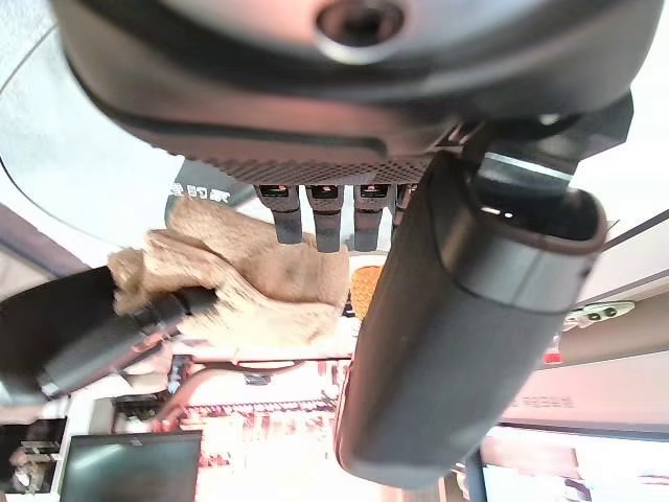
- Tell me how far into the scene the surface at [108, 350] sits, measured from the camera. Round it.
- Roughly 23 cm.
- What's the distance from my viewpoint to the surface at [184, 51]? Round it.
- Roughly 5 cm.
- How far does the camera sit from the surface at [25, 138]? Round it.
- Roughly 34 cm.
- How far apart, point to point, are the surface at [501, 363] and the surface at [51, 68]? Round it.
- Roughly 42 cm.
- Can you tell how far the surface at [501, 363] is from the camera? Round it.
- Roughly 6 cm.
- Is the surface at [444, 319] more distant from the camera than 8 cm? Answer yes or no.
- No.
